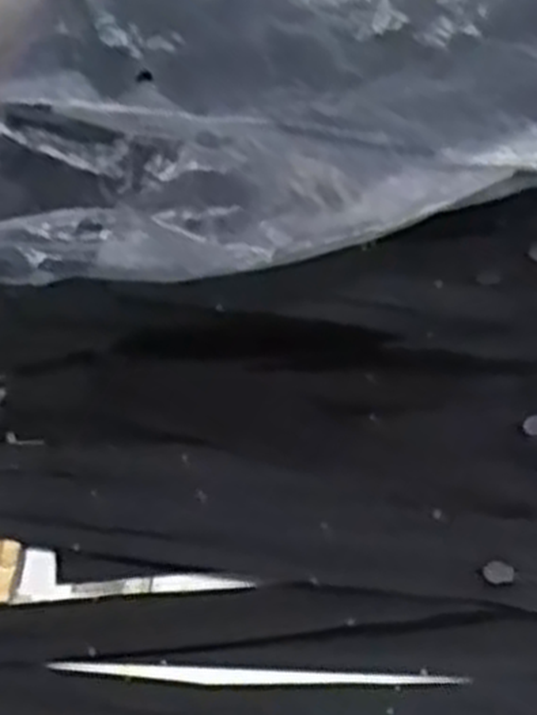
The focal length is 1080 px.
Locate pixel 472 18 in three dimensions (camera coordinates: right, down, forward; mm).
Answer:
(107, -176, 573)

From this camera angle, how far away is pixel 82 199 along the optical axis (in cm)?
57.3

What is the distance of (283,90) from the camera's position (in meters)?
0.529

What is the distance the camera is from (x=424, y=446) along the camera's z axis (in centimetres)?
51.6

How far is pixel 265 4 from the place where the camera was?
22.50 inches

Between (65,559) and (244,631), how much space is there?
94mm

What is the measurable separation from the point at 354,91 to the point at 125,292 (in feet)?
0.517

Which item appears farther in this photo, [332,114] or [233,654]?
[332,114]

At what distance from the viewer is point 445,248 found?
571 mm

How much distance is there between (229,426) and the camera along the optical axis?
533mm

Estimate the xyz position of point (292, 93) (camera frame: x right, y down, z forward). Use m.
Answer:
(0.012, -0.127, 0.529)

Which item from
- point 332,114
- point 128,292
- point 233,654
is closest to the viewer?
point 233,654

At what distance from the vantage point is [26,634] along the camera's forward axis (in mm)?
487

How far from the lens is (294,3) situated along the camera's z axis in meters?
0.573

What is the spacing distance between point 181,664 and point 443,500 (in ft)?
0.469

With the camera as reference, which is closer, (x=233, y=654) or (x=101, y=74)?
(x=233, y=654)

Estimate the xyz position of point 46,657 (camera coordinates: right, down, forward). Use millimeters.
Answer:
(-99, 134, 479)

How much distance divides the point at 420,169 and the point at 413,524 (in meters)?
0.185

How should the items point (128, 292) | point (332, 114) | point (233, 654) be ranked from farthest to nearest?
point (128, 292), point (332, 114), point (233, 654)

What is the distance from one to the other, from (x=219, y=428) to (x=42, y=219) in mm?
145

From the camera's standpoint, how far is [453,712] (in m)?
0.445

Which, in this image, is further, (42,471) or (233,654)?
(42,471)

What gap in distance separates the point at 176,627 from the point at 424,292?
0.208 metres
